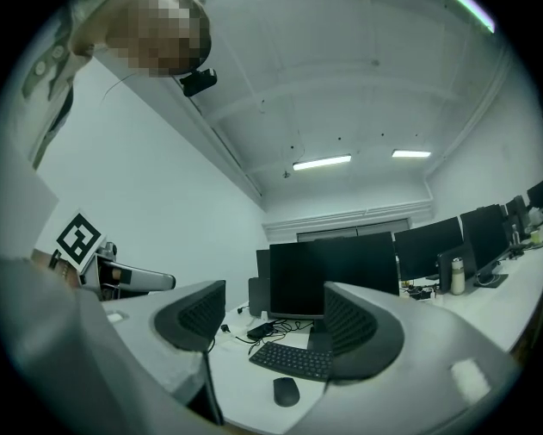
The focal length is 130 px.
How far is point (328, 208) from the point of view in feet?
11.574

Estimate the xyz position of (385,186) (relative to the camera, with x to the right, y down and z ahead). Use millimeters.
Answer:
(3357, -920, 3066)

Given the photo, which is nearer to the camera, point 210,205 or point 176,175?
point 176,175

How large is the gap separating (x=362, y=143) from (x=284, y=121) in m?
1.925

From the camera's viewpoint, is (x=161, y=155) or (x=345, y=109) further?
(x=345, y=109)

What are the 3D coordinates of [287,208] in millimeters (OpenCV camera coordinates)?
(499, -264, 3950)

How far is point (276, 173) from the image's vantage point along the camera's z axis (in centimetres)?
361.9

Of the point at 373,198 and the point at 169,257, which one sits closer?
the point at 169,257

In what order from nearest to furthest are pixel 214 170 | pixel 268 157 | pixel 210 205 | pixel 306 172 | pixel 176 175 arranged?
1. pixel 176 175
2. pixel 210 205
3. pixel 214 170
4. pixel 268 157
5. pixel 306 172

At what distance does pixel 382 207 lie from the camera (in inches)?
110.43

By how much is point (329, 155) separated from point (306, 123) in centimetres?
106.9

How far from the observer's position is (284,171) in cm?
353.7

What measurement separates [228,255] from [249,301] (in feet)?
4.342

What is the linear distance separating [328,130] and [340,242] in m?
2.810

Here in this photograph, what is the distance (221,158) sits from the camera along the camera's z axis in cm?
253.0

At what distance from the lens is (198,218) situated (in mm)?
1451

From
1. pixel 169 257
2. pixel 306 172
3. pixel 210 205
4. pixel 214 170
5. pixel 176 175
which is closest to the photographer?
pixel 169 257

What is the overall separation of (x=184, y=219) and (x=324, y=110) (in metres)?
2.873

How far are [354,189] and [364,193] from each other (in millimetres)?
315

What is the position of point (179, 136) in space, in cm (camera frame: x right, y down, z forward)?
(-111.2, -98.7, 123.7)

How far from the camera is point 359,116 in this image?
1.924 metres

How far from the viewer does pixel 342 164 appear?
313.5 centimetres

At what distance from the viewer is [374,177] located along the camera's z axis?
3248 millimetres
